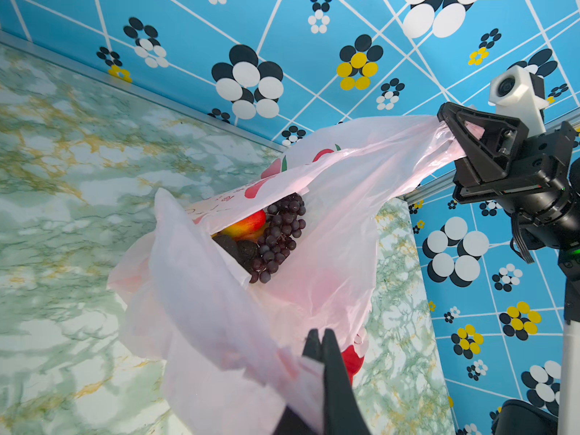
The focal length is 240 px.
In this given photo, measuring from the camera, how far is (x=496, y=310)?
2.169 feet

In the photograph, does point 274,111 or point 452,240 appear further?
point 452,240

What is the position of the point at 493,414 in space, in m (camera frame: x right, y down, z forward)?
(0.562, 0.509, 0.638)

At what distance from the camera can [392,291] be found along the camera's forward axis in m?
0.716

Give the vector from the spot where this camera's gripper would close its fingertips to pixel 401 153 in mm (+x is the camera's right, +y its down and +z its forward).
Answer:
(100, -105, 132)

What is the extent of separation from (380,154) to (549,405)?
790 mm

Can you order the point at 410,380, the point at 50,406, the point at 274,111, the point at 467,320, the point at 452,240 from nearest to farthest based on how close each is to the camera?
the point at 50,406 < the point at 274,111 < the point at 410,380 < the point at 467,320 < the point at 452,240

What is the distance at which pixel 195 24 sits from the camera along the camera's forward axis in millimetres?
432

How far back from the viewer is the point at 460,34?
40.9 cm

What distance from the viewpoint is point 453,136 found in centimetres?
21.5

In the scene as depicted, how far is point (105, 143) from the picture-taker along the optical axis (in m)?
0.461

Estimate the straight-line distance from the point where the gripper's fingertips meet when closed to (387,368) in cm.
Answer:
65.6

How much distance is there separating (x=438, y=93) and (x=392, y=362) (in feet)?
2.112

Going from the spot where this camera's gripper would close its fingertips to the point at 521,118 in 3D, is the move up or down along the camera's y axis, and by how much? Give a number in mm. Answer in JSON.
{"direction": "up", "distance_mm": 144}

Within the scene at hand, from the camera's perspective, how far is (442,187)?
2.749 feet

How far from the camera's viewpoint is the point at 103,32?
1.483ft

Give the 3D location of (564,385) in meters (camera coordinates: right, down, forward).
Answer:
(0.290, 0.168, 0.234)

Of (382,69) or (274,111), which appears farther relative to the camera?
(274,111)

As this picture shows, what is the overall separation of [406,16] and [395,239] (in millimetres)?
599

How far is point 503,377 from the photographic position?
24.73 inches

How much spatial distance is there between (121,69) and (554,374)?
1.166 m

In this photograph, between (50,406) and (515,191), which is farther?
(50,406)

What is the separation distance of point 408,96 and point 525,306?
619 millimetres

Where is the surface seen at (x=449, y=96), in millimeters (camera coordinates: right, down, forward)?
(388, -275, 534)

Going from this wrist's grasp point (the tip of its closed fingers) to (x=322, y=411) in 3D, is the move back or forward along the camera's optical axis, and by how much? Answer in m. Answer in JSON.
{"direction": "back", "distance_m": 0.029}

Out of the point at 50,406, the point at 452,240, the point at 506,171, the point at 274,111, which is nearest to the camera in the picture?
the point at 506,171

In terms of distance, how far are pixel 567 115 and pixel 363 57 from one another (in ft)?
1.962
